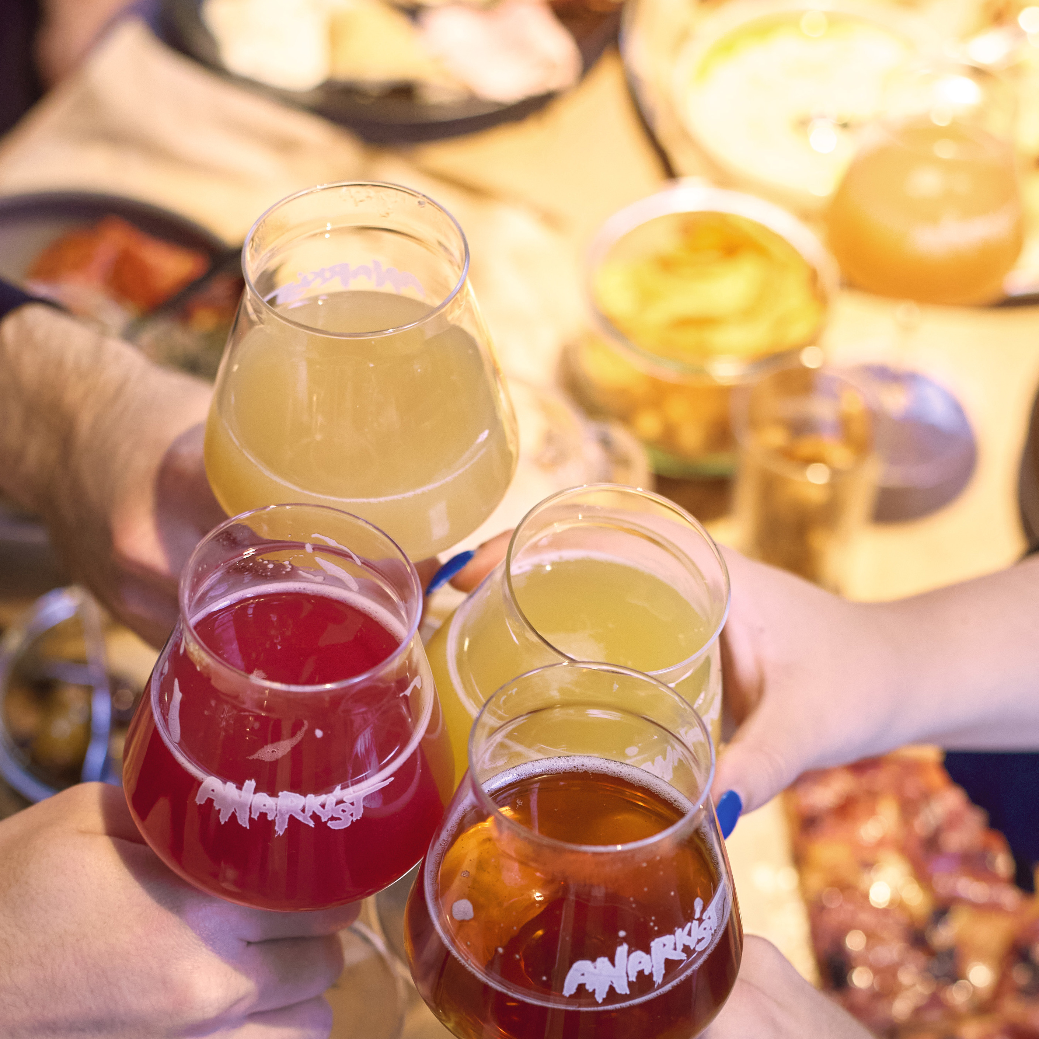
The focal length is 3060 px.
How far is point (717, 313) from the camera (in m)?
1.283
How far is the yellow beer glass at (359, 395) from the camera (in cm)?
87.6
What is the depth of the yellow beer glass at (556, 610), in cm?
88.0
